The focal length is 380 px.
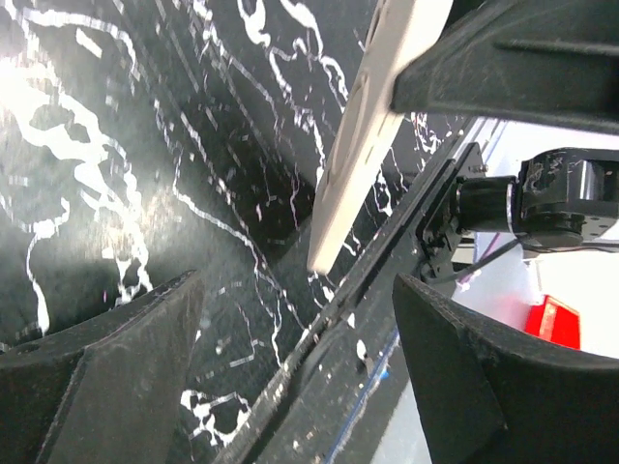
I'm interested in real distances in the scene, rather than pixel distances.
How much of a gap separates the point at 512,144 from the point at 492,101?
0.581 m

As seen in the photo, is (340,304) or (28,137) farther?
(340,304)

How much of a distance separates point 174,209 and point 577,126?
0.167 m

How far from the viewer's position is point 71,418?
65 mm

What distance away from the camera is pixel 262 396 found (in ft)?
0.748

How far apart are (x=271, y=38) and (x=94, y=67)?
0.363 ft

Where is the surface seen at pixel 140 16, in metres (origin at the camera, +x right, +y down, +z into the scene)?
(-0.073, -0.099, 0.169)

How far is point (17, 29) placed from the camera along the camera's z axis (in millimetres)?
137

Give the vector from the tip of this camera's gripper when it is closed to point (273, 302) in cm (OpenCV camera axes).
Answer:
(-1.6, 2.3, 8.4)

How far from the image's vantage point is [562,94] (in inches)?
4.92

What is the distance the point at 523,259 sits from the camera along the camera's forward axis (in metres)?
0.700

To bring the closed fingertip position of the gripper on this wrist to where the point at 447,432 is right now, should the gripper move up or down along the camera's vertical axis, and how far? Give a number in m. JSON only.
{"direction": "down", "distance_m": 0.032}

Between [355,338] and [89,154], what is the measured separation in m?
0.232

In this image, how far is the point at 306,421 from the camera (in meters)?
0.264

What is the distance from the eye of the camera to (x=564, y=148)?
1.151ft

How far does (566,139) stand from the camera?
61.0 cm

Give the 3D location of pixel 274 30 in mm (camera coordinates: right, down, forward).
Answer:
(-17, -125, 230)

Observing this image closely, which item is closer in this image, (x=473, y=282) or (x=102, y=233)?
(x=102, y=233)

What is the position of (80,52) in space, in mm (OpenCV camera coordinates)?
(-90, -74, 152)

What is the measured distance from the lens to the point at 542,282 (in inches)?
32.26

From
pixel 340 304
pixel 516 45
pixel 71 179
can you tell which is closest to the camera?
pixel 516 45

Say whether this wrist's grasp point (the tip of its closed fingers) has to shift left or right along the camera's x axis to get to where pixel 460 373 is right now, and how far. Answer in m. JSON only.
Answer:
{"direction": "right", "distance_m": 0.039}

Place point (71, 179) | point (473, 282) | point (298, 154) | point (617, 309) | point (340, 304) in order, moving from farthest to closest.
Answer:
point (617, 309) > point (473, 282) > point (340, 304) > point (298, 154) > point (71, 179)

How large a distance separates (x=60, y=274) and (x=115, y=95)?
0.258 feet

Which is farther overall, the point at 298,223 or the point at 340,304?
the point at 340,304

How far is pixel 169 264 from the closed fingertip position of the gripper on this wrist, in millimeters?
70
